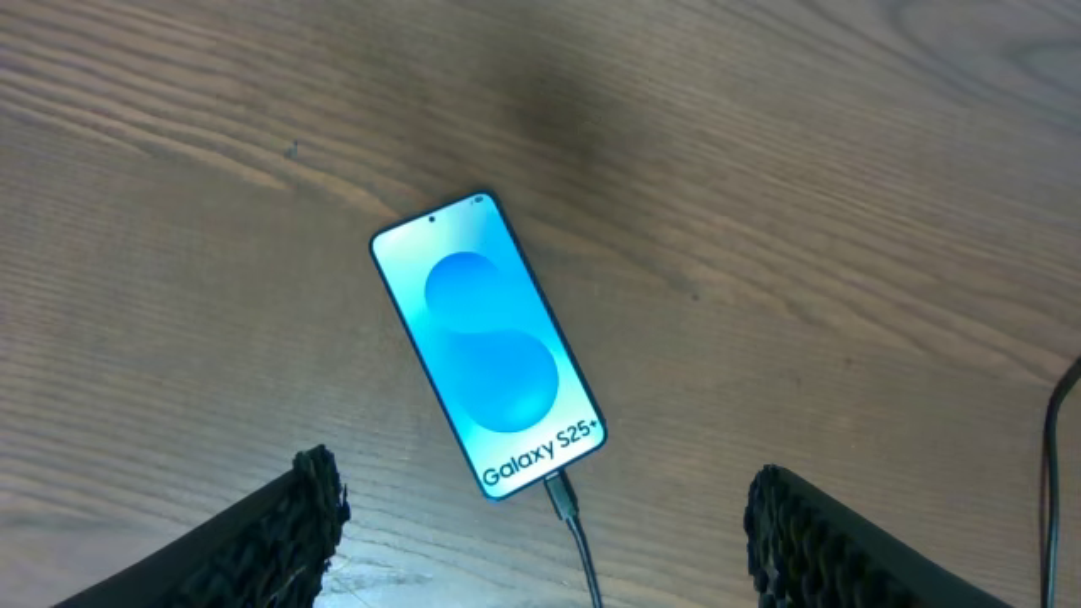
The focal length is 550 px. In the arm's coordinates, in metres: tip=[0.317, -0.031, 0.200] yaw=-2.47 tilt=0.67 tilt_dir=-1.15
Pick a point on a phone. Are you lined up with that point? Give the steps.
Phone: at (467, 296)
Spot straight below the gripper: (466, 437)
Gap right in the picture: about -0.003 m
Gap up in the picture: about 0.075 m
Picture right, in the arm's axes = (cos(yaw), sin(yaw)) = (cos(-2.47), sin(-2.47)) = (-0.783, -0.622)
Picture up, in the arm's axes = (-sin(yaw), cos(yaw)) = (0.622, -0.783)
Move = gap right * picture right + gap up * picture up = -0.003 * (-0.783, -0.622) + 0.075 * (0.622, -0.783) = (0.049, -0.057) m
Goal = tip + move = (0.317, -0.031) + (0.049, -0.057) = (0.366, -0.088) m
Length of the move = sqrt(0.049^2 + (-0.057)^2) = 0.075 m
Lined up (within 0.02 m)? 0.075 >= 0.02, so no
